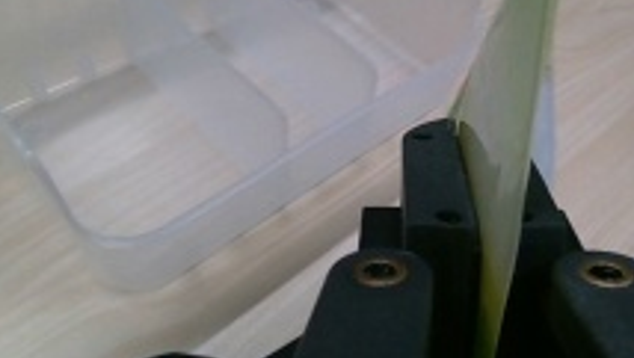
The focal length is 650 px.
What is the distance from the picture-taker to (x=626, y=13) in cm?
44.9

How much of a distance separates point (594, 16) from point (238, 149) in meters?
0.288

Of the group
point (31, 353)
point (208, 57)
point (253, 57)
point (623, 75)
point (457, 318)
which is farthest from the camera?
point (623, 75)

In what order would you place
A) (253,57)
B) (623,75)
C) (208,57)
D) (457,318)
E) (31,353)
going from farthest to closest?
1. (623,75)
2. (253,57)
3. (208,57)
4. (31,353)
5. (457,318)

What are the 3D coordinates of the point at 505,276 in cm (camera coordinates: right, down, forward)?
(2.3, 1.2, 7.7)

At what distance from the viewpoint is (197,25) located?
0.377 meters

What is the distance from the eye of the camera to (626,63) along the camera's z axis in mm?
409

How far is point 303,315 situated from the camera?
0.277 metres

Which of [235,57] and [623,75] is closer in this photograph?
[235,57]

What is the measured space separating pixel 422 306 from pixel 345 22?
0.352 meters

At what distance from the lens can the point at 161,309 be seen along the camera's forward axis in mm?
276

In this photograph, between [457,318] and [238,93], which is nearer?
[457,318]

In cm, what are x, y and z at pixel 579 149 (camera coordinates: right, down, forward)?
(15.1, -1.7, 35.3)

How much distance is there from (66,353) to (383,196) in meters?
0.153

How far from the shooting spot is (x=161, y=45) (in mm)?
320

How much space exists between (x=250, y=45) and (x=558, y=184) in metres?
0.185

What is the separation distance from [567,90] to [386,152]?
13.4 centimetres

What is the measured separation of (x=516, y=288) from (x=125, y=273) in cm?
19.9

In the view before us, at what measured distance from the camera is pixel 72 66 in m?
0.342

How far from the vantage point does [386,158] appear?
337 millimetres

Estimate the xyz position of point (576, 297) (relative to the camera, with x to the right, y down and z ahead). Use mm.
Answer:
(29, 13, 69)

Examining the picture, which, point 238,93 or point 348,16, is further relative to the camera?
point 348,16

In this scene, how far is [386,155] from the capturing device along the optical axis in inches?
13.32
